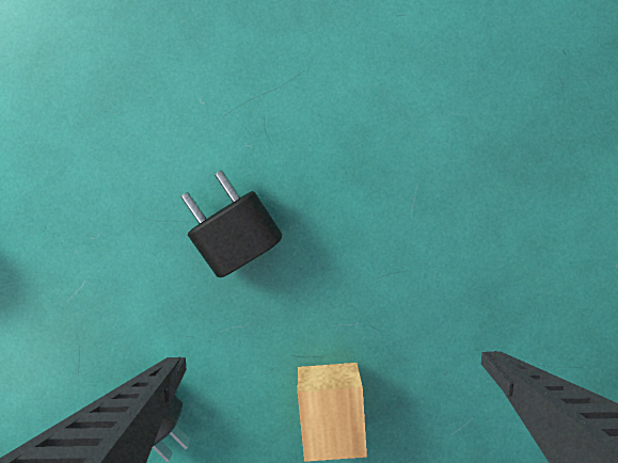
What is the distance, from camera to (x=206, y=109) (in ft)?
0.641

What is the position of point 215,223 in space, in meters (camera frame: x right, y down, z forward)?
(-0.042, -0.004, 0.186)

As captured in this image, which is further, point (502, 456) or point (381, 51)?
point (502, 456)

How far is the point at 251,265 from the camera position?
0.702ft

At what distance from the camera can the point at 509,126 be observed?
200mm

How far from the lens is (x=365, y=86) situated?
0.638ft

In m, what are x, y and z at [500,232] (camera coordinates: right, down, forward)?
(0.094, 0.000, 0.212)

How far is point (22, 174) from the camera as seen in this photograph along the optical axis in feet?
0.660

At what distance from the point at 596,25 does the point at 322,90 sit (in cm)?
12.4

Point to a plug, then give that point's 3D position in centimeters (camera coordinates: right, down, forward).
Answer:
(233,230), at (-3.4, 0.0, 18.7)

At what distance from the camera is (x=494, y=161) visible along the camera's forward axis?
8.02 inches

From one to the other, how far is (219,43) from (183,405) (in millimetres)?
188

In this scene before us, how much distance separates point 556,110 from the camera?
0.652 ft

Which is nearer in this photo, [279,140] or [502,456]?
[279,140]

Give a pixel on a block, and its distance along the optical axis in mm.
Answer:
(331, 412), 209 mm

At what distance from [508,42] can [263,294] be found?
6.50 inches

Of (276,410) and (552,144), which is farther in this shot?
(276,410)

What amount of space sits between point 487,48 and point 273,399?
0.671 feet

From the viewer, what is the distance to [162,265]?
21.3 cm
